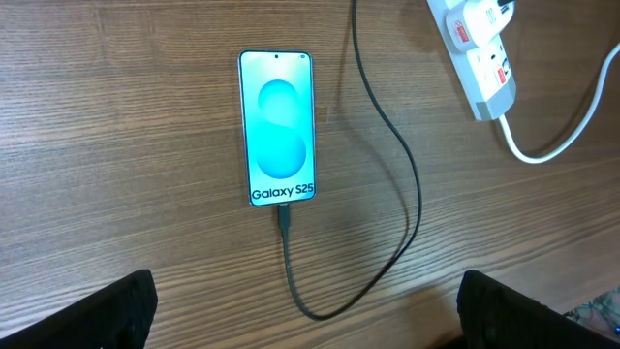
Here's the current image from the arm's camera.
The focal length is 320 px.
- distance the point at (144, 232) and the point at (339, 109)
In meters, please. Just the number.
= 0.22
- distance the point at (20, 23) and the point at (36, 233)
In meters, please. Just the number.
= 0.16
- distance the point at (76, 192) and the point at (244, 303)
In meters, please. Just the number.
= 0.19
